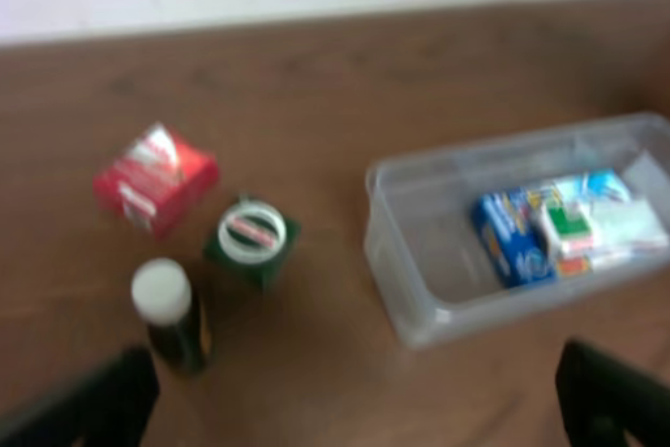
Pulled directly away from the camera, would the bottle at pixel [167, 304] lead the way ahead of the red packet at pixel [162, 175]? no
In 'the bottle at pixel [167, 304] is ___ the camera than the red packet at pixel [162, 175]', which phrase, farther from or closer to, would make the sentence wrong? farther from
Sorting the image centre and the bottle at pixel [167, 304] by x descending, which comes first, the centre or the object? the centre
